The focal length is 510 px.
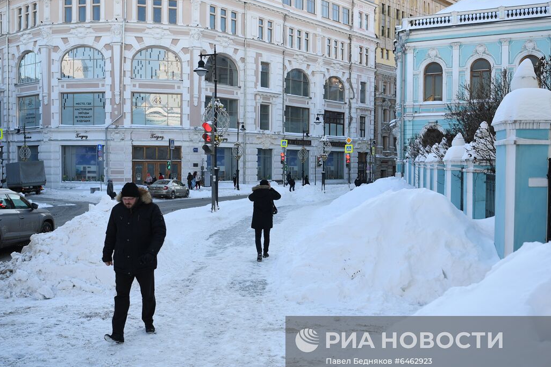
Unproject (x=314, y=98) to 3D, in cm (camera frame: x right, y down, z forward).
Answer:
(442, -974, 5782)

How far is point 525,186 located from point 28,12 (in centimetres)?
4913

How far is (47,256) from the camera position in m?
8.94

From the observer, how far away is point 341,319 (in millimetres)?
6894

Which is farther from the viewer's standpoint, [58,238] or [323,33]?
[323,33]

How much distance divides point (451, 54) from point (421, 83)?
2.89 metres

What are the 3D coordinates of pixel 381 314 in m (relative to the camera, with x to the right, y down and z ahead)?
(1.49, 1.83, 7.06)

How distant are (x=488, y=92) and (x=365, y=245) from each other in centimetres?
1714

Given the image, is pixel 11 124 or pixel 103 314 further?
pixel 11 124

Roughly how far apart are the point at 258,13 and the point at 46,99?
70.6 ft

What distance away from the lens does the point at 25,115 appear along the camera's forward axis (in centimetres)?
4701

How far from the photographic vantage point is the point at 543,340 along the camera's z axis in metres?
3.14

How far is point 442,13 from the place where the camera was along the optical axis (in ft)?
124

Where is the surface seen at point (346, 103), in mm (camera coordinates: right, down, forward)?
(8760, -9800, 62016)

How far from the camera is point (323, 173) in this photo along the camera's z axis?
139 feet

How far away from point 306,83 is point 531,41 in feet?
88.8

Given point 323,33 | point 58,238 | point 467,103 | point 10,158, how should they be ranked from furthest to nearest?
1. point 323,33
2. point 10,158
3. point 467,103
4. point 58,238

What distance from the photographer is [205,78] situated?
4634 centimetres

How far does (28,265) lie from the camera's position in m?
8.79

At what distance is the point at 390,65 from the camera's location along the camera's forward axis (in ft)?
239

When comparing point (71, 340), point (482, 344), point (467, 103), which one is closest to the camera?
point (482, 344)

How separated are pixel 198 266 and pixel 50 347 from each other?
5148mm

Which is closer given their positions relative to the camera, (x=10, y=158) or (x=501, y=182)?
(x=501, y=182)
